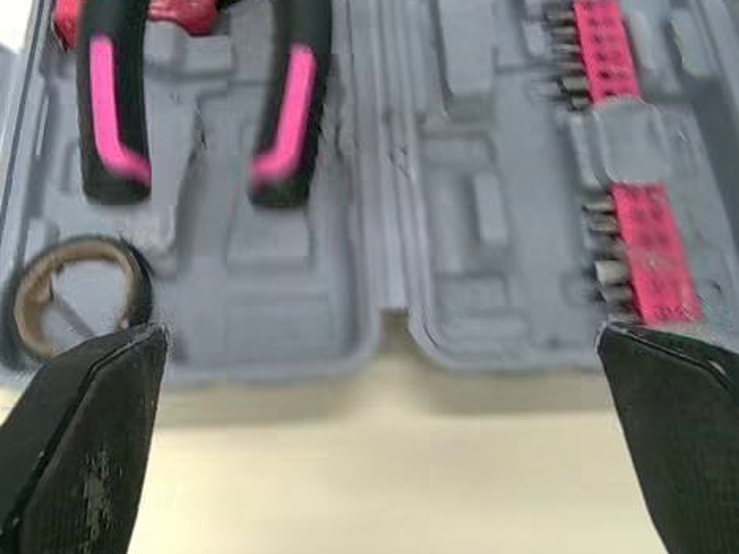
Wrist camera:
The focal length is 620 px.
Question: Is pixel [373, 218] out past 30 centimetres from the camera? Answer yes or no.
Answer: No.

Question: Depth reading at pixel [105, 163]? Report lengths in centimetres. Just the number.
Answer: 11.0

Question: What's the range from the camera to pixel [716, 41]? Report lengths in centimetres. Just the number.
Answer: 21.8

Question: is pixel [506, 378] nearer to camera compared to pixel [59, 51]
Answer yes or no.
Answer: Yes.

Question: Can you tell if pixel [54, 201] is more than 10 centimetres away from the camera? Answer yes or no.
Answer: Yes.

